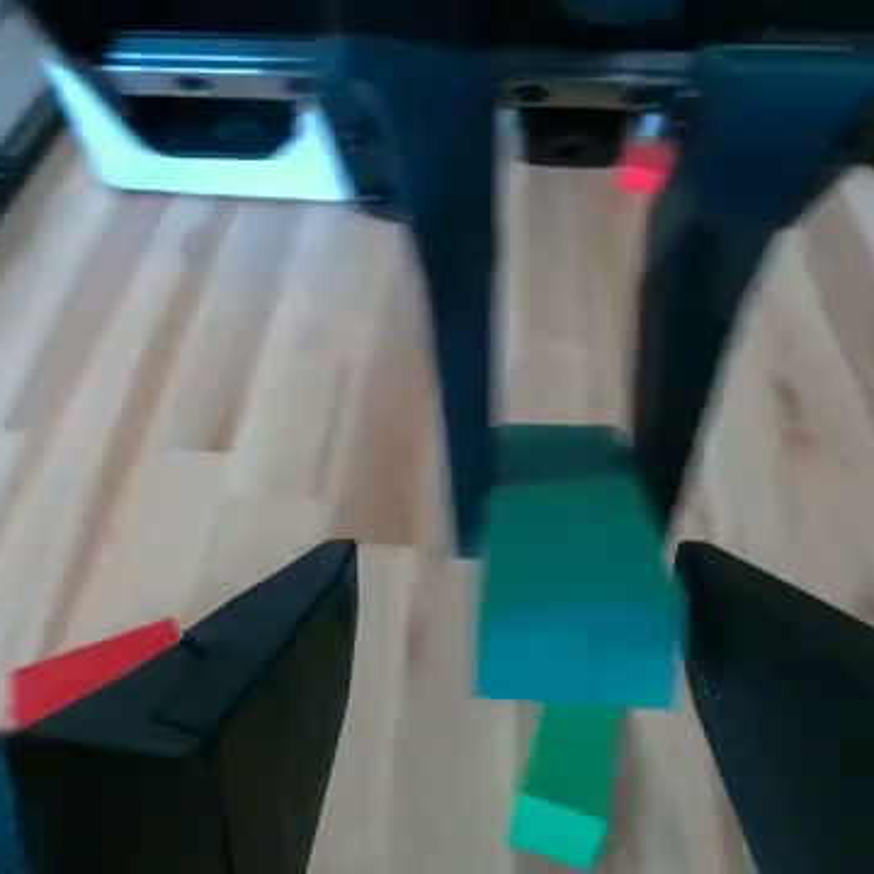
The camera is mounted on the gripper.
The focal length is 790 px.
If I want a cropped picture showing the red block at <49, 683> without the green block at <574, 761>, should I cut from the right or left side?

right

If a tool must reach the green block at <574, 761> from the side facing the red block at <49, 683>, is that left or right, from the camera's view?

left

